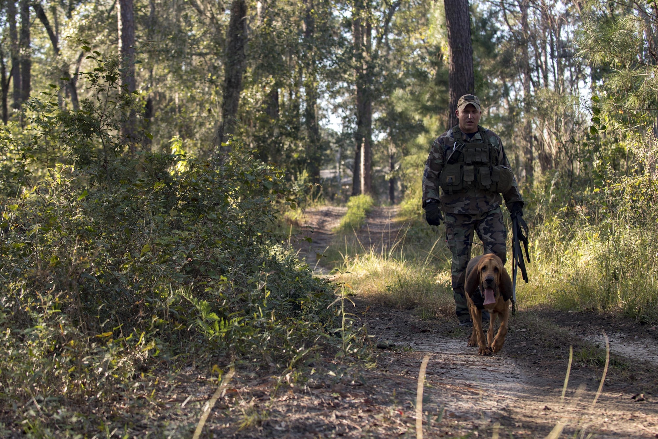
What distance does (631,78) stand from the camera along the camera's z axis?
23.4ft

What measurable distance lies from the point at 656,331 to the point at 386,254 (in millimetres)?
4804

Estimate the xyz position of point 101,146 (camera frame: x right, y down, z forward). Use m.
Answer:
(-2.93, -0.93, 7.26)

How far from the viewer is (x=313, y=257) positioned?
10.6 metres

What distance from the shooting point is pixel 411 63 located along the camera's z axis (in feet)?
82.1

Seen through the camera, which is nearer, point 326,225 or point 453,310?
point 453,310

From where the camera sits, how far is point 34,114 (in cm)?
871

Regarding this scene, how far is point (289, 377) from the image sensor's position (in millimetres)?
3059

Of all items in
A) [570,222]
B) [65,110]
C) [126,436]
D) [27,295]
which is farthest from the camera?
[570,222]

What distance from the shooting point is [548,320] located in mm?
5504

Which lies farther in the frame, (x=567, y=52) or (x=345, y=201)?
(x=345, y=201)

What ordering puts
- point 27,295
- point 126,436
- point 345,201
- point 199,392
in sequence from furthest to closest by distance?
1. point 345,201
2. point 27,295
3. point 199,392
4. point 126,436

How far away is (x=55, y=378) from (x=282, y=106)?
1611cm

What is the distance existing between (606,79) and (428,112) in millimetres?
11742

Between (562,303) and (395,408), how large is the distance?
3.90 metres

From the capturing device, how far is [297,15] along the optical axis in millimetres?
14461

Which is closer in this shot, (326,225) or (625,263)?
(625,263)

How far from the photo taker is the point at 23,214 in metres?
4.32

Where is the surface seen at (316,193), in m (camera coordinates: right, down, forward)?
(-0.53, -1.09, 23.59)

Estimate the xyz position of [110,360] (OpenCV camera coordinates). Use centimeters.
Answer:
(-112, 72, 290)

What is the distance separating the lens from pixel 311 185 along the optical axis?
5777mm

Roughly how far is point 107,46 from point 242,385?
640 inches

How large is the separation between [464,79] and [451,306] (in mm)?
4632
